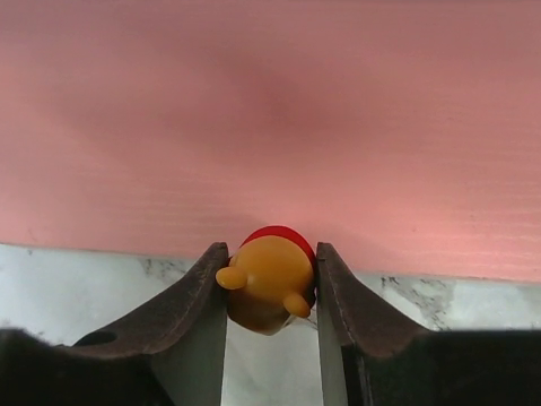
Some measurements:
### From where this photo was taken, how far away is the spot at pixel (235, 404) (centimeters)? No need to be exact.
19 cm

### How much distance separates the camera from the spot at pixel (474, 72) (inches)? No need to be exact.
7 in

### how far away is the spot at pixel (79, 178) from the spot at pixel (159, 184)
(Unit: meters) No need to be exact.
0.04 m

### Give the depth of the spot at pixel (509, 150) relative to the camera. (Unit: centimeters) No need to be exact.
16 cm

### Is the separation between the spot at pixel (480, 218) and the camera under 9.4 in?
Yes

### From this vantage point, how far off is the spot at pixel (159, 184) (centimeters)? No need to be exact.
18 cm

